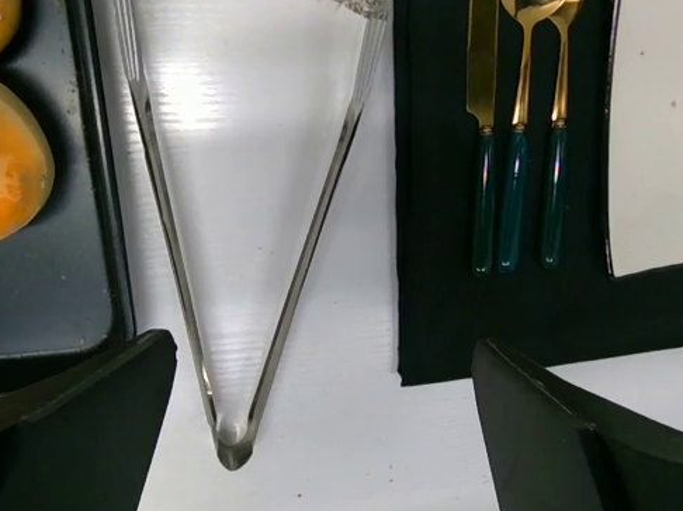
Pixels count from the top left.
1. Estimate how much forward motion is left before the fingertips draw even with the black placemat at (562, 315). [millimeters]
Along the gripper's pointing direction, the black placemat at (562, 315) lies ahead of the fingertips by 125 millimeters.
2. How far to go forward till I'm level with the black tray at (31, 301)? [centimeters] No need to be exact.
The fingertips would draw even with the black tray at (31, 301) after a forward move of 10 centimeters.
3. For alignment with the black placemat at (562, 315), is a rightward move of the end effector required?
yes
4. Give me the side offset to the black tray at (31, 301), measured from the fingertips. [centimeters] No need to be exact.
In the left-right direction, the black tray at (31, 301) is displaced from the claw by 16 centimeters to the left.
